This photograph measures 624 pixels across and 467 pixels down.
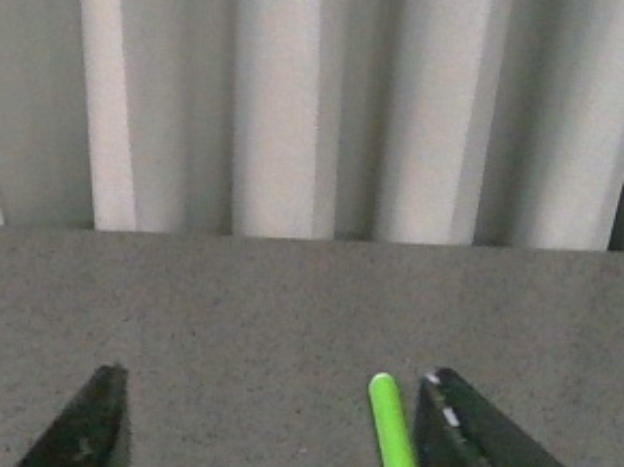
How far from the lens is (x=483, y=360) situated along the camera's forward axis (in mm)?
541

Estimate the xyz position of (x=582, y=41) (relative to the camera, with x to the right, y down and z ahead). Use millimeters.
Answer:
(174, -126, 581)

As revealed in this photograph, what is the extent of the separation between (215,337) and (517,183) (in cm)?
26.7

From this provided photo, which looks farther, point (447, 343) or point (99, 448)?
point (447, 343)

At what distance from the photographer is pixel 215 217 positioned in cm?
67.7

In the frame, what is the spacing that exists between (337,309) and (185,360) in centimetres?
11.4

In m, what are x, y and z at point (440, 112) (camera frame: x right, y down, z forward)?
(0.085, -0.083, 0.596)

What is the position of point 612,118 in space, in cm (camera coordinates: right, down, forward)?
(19.5, -7.6, 59.2)

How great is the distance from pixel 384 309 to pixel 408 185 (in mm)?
105

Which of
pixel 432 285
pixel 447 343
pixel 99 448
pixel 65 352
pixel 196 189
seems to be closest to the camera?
pixel 99 448

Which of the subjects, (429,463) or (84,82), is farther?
(84,82)

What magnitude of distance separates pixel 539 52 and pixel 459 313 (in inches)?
7.47

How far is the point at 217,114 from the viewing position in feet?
2.077

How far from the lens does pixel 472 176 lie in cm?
63.0

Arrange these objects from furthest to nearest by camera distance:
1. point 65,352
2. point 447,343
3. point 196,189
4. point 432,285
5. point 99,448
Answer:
point 196,189 → point 432,285 → point 447,343 → point 65,352 → point 99,448

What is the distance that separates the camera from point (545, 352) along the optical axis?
0.554 meters

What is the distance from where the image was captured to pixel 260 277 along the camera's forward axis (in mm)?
602

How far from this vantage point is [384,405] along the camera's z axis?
1.571ft

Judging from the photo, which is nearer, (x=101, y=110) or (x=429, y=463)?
(x=429, y=463)

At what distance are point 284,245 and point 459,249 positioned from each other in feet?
0.426

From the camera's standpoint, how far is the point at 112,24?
1.788 feet

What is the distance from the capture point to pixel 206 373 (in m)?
0.507

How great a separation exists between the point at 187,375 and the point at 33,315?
0.385ft
